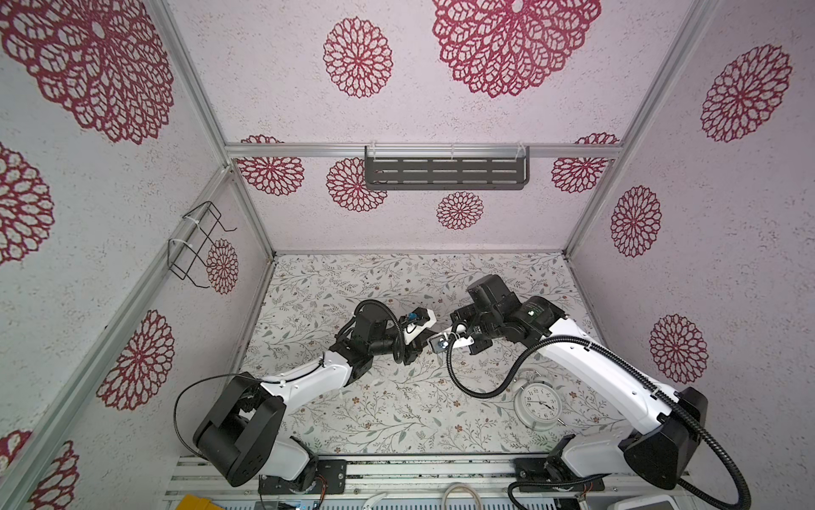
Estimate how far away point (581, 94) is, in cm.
84.4
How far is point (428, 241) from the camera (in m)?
1.260
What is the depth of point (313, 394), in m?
0.549
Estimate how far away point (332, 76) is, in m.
0.810
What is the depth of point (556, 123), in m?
0.902
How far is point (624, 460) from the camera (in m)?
0.472
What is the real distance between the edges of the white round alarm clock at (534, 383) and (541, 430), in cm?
11.4
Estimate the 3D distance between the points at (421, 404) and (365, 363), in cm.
31.0
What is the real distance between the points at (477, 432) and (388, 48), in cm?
98.5
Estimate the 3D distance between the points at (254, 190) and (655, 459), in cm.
119.3
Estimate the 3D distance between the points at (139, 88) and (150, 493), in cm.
88.0
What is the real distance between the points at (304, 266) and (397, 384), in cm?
58.5
